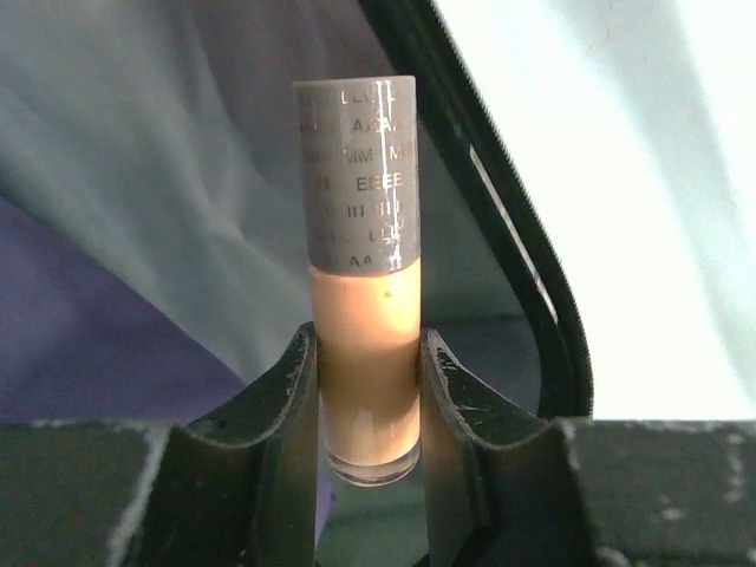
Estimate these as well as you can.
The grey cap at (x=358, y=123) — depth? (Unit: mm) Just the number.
99
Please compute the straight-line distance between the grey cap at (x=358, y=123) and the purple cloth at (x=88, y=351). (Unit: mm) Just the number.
121
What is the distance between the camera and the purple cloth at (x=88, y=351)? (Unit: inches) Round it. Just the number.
6
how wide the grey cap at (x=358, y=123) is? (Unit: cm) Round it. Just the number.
3
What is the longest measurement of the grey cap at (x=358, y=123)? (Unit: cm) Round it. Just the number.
4
